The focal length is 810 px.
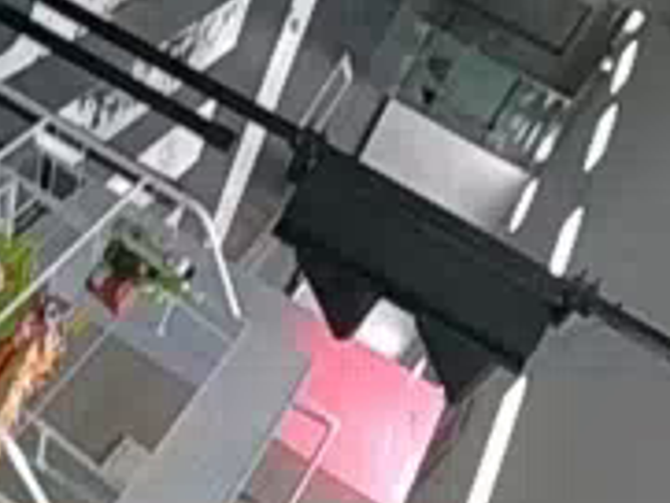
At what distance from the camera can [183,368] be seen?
2.349 meters

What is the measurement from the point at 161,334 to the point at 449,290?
0.850 metres

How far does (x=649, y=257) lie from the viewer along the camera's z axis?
4863 millimetres

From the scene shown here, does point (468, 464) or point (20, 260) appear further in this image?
point (468, 464)

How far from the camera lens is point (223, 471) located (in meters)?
1.655

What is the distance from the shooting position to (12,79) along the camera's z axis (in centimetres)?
277.0

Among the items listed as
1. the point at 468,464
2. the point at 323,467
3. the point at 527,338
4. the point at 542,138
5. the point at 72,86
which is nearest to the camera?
the point at 527,338

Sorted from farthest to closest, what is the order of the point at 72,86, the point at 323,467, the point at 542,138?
the point at 542,138, the point at 72,86, the point at 323,467

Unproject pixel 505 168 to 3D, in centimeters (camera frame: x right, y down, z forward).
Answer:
(232.7, -115.1, 1164.1)

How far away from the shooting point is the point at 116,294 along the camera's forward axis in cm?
175.5

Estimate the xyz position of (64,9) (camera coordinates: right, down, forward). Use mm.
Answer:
(-734, -654, 2130)

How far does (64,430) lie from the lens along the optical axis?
2.091 m

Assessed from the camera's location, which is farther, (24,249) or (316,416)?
(316,416)

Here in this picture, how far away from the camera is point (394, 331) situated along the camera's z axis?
391.88 inches

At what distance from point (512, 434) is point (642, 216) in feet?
5.495

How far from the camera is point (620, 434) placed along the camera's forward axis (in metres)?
3.696

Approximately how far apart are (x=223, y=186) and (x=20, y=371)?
17.208ft

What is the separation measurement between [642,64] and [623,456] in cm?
655.9

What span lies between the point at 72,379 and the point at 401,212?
40.90 inches

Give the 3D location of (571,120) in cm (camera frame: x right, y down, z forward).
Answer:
(322.8, -180.9, 1165.3)

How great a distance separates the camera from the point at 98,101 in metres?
3.528

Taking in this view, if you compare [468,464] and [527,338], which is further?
[468,464]

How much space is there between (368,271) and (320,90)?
6.066 m
